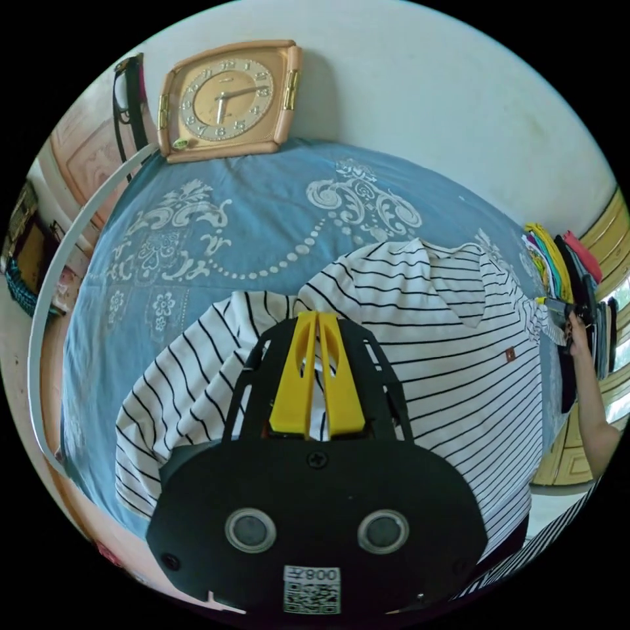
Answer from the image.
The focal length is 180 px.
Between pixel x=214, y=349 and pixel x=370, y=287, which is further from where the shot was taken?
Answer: Pixel x=370, y=287
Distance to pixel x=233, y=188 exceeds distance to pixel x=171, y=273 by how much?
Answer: ~70 mm
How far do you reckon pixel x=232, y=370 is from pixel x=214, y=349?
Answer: ~38 mm
